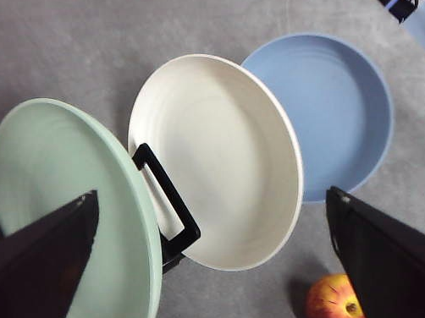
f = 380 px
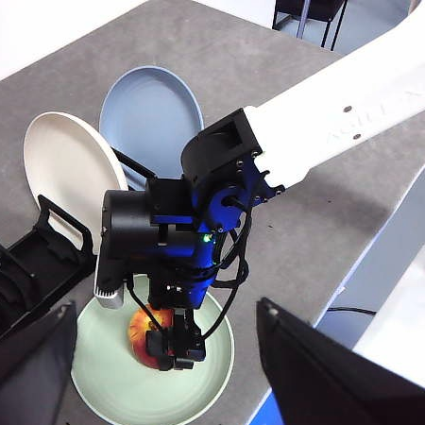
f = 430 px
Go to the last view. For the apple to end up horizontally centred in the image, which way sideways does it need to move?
right
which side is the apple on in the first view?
right
